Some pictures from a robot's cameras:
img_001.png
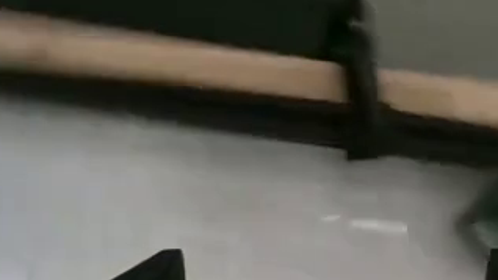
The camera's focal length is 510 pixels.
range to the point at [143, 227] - 273 mm
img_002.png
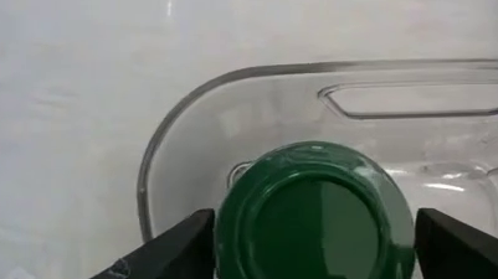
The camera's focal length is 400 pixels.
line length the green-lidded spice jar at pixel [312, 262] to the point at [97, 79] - 168 mm
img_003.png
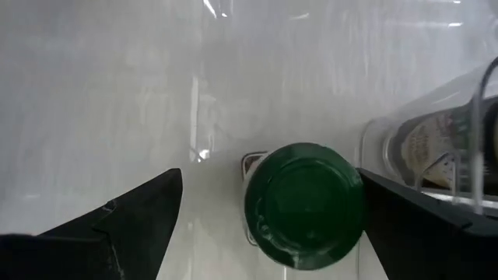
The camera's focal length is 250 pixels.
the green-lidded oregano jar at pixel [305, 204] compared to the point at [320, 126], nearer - the green-lidded oregano jar at pixel [305, 204]
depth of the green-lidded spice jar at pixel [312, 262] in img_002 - 85 mm
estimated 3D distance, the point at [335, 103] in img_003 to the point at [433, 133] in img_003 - 77 mm
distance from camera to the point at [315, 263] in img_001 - 264 mm
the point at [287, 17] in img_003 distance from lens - 215 mm
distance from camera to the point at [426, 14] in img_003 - 226 mm
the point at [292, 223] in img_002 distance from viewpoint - 87 mm
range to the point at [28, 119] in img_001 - 287 mm
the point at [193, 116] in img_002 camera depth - 213 mm
